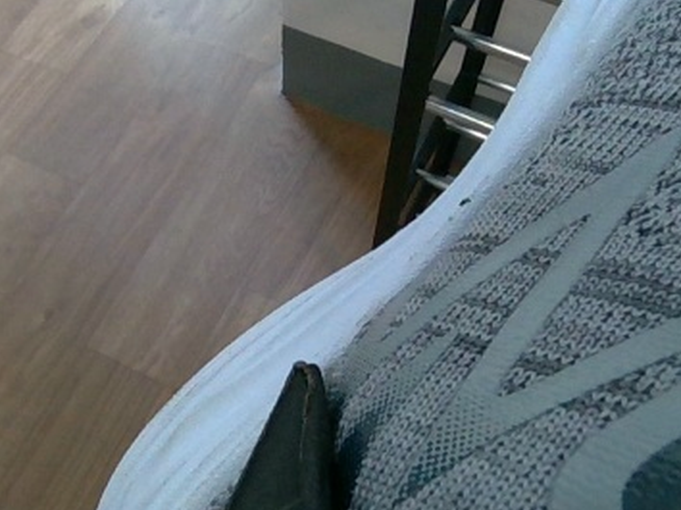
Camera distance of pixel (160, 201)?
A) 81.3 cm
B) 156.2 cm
A)
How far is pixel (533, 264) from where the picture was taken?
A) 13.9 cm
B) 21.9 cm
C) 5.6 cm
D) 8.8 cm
D)
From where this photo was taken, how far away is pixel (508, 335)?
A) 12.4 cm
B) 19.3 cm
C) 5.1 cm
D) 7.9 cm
D)
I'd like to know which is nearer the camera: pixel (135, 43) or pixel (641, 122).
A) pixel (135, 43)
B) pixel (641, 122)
B)
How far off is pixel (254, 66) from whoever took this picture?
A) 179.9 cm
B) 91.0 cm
B)
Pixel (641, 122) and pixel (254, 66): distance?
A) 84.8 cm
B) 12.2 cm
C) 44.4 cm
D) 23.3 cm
A)
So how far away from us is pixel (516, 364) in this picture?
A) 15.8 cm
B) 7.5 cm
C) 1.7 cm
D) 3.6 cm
B)
